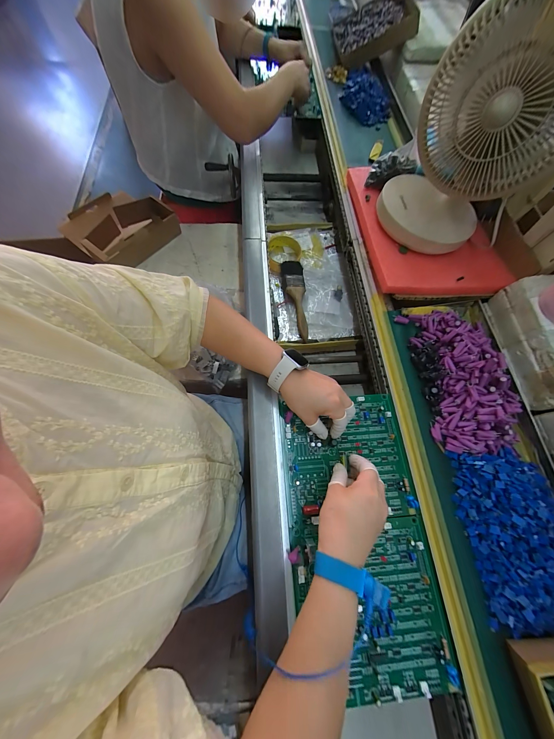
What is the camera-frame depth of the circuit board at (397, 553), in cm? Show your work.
Edge pixels: (283, 405), (356, 707)
Actual size parallel to the image plane: about 43.3 cm
Apparent size = sqrt((356 - 283)^2 + (707 - 405)^2) = 311 px
Focal length: about 250 px
Depth = focal length * actual size / apparent size = 250 * 43.3 / 311 = 34.8 cm
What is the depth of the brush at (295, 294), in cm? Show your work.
Edge pixels: (293, 260), (303, 342)
Actual size parallel to the image plane: about 18.8 cm
Apparent size = sqrt((303 - 293)^2 + (342 - 260)^2) = 83 px
Depth = focal length * actual size / apparent size = 250 * 18.8 / 83 = 56.6 cm
